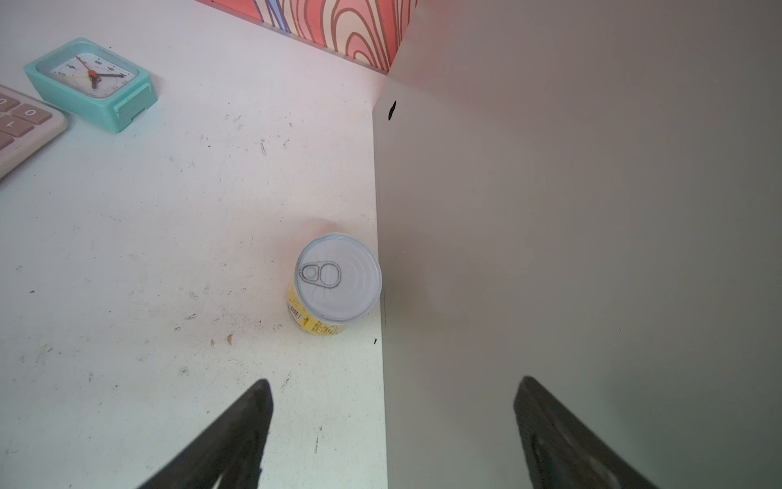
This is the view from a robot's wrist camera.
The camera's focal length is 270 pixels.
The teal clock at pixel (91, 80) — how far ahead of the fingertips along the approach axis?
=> 8.7 inches
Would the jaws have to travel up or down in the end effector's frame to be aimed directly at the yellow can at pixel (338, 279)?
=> down
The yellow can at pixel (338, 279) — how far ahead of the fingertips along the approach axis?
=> 5.1 inches
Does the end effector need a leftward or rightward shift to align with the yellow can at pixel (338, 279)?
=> left
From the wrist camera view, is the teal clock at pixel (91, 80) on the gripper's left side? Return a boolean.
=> true
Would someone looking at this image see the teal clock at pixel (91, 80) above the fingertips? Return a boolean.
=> true
